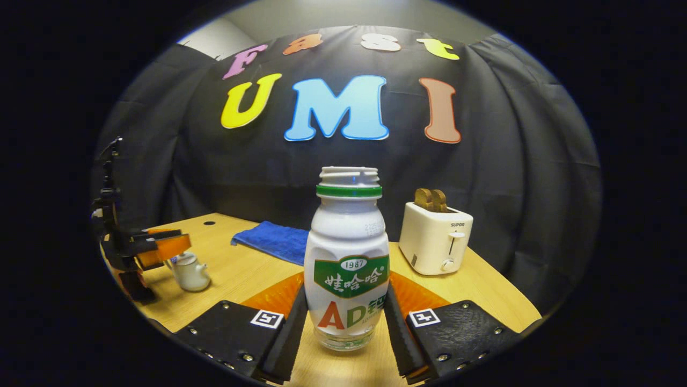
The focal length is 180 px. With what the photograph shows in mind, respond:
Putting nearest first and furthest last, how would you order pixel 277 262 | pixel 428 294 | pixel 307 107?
pixel 428 294 < pixel 277 262 < pixel 307 107

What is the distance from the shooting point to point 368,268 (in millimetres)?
85

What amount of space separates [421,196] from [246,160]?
0.642 meters

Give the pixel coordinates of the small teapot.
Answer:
(189, 271)

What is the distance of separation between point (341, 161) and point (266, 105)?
41.8cm

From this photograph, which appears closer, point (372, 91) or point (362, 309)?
point (362, 309)

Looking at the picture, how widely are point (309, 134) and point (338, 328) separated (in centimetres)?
57.0

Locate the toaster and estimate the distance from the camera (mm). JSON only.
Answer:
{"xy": [435, 237], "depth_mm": 315}

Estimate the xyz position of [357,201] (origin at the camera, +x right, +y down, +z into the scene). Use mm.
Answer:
(7, 2, 90)

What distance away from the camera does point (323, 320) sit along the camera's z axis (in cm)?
9.2

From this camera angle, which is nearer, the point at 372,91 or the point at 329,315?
the point at 329,315

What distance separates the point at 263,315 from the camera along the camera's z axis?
60mm

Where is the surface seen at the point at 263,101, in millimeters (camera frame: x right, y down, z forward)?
(-330, -444, 541)

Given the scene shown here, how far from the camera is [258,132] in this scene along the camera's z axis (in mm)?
564

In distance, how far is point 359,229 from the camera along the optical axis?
0.087 metres

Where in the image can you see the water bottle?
(348, 258)

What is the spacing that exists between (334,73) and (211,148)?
2.201 feet

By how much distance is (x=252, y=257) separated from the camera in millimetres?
382

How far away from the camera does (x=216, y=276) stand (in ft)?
0.842

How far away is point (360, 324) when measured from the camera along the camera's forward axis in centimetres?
9.2
